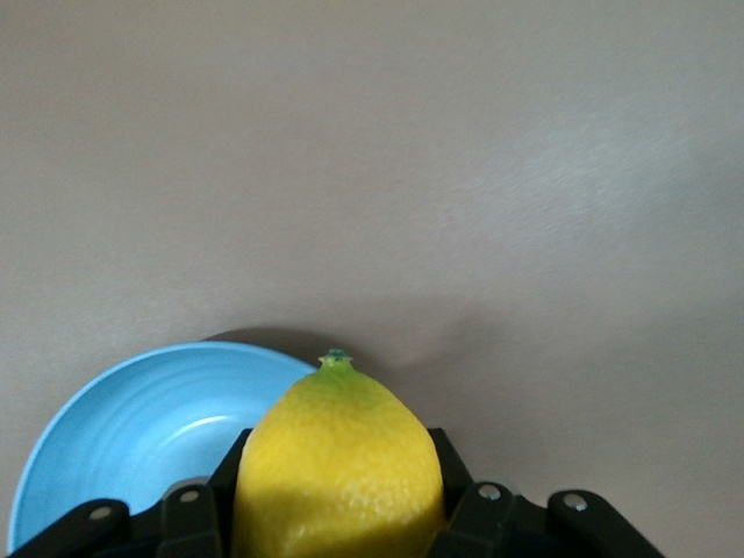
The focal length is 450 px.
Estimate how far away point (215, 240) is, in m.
0.22
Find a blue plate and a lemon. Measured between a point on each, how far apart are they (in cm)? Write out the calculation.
Blue plate: pixel (154, 424), depth: about 21.7 cm
Lemon: pixel (340, 473), depth: about 10.6 cm
Difference across the image: about 10.2 cm
Depth difference = 21.7 - 10.6 = 11.1 cm
Straight-line distance = sqrt(difference across the image^2 + depth difference^2) = sqrt(10.2^2 + 11.1^2) = 15.1 cm
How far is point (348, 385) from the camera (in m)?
0.13
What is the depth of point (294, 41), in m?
0.21
